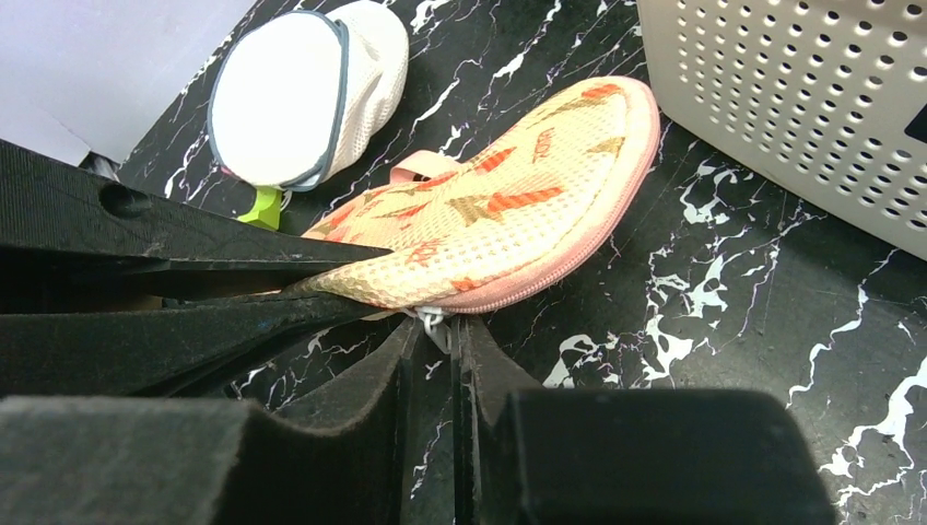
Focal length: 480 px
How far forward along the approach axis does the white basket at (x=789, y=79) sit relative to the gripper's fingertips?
9.7 centimetres
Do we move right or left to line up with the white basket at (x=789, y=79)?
right
